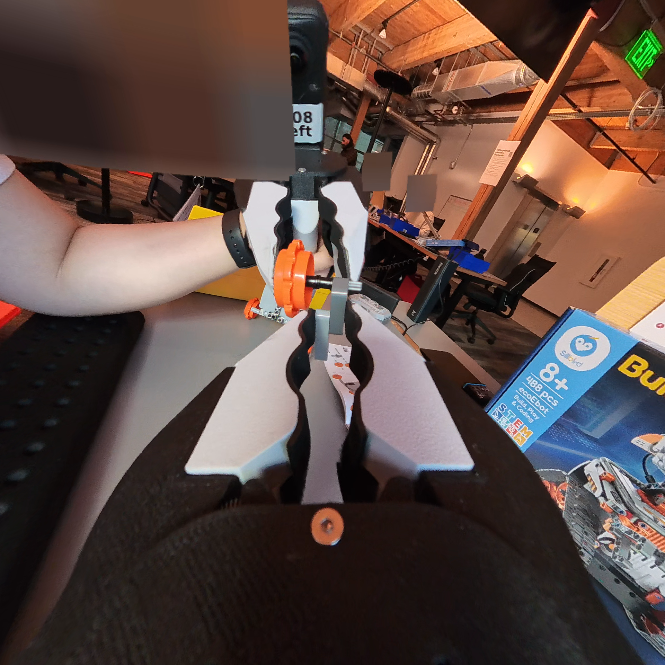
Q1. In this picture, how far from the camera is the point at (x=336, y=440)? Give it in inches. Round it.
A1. ~13 inches

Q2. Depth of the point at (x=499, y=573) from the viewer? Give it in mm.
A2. ~45 millimeters

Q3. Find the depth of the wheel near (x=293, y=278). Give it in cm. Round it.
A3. ~13 centimeters

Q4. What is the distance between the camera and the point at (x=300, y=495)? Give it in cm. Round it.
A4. ~24 centimeters

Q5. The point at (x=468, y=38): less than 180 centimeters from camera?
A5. no

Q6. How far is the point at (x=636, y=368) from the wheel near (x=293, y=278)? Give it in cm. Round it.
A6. ~31 centimeters

